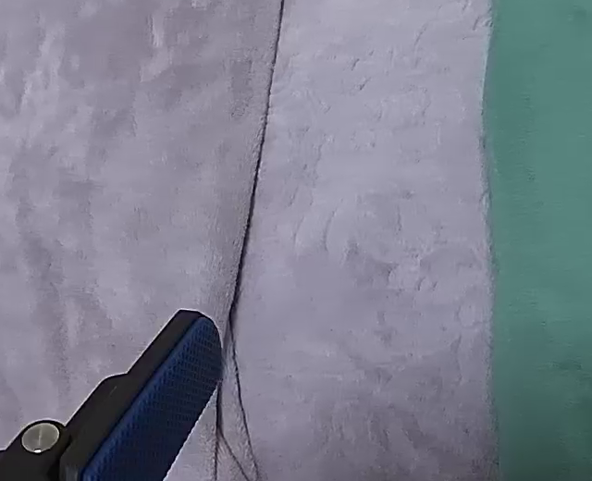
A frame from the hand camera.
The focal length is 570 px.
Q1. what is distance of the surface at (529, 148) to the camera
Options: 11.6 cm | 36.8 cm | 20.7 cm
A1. 20.7 cm

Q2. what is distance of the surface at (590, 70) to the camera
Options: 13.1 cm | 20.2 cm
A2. 20.2 cm

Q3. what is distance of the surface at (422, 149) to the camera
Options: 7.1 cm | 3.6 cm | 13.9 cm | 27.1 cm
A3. 27.1 cm

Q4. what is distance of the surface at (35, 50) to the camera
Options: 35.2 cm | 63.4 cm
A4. 35.2 cm

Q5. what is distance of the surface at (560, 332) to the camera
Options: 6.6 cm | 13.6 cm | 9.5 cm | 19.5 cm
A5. 19.5 cm

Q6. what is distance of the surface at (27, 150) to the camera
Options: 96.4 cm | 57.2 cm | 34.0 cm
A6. 34.0 cm

